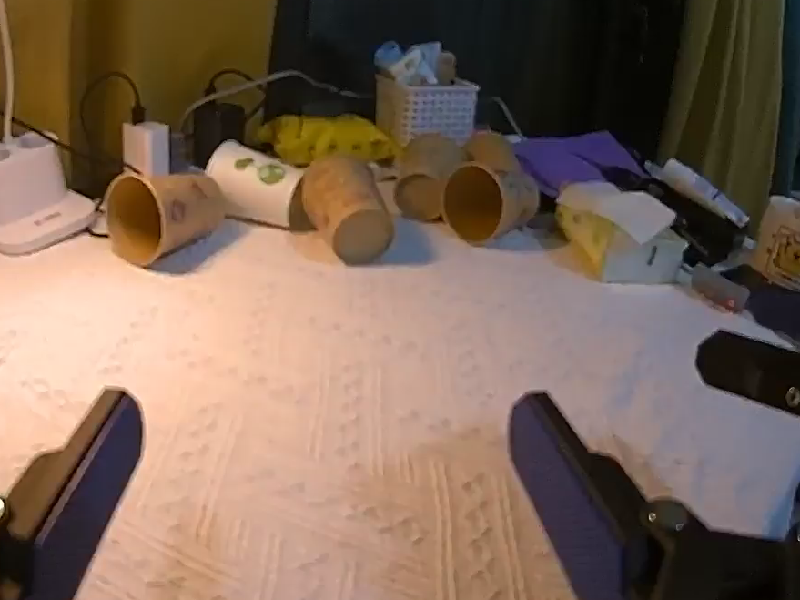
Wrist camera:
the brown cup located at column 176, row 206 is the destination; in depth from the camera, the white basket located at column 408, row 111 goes closer
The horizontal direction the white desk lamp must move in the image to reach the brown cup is right.
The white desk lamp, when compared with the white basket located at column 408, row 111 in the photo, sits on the left.
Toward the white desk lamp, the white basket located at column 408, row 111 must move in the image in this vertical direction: down.
